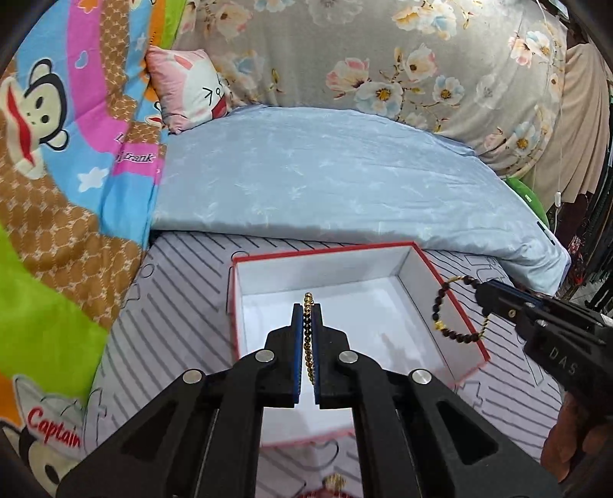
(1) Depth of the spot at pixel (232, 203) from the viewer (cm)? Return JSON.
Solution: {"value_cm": 35.6}
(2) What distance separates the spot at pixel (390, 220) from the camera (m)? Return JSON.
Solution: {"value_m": 0.373}
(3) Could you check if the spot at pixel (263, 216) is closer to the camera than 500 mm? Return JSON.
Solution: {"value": true}
